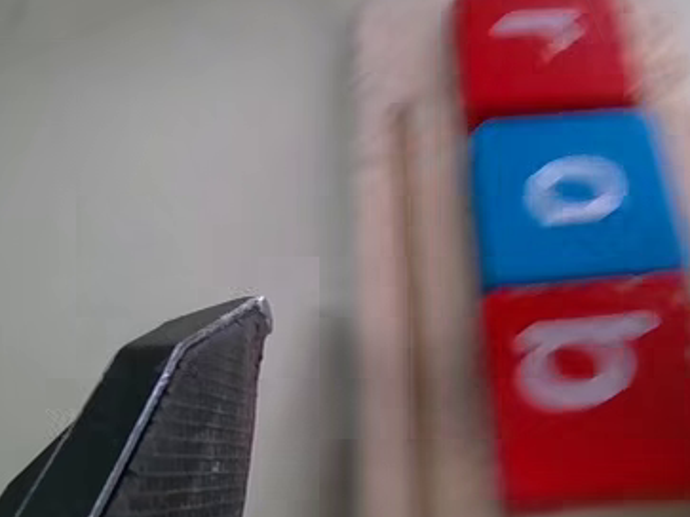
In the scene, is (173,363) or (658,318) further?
(658,318)

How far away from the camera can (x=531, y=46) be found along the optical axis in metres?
0.13

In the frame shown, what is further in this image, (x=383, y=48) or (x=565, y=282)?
(x=383, y=48)

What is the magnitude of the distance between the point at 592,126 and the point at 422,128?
29 mm

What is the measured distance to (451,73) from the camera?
0.453 ft

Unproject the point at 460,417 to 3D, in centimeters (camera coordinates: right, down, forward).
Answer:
(1.6, 2.2, 10.2)

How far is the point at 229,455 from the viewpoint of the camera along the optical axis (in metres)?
0.09

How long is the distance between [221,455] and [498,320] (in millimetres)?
42

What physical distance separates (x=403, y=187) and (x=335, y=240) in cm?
1.4

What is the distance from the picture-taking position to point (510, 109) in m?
0.12

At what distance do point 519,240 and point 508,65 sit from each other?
0.04 metres

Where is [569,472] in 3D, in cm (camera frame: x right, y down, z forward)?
(2.8, 2.6, 8.9)

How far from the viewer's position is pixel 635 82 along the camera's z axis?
125 mm

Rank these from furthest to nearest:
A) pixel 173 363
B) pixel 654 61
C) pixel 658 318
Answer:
pixel 654 61
pixel 658 318
pixel 173 363

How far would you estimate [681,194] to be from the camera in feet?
0.37

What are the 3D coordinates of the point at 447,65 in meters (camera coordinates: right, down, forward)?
(0.019, -0.036, 0.139)

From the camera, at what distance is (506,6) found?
0.448 feet

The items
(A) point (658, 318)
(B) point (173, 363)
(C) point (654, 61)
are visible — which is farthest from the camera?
(C) point (654, 61)

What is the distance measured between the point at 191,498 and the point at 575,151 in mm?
79

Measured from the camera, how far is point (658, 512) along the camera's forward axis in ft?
0.30

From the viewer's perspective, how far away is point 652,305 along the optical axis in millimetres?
100

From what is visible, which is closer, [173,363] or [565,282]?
[173,363]

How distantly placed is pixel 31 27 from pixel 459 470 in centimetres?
13.3
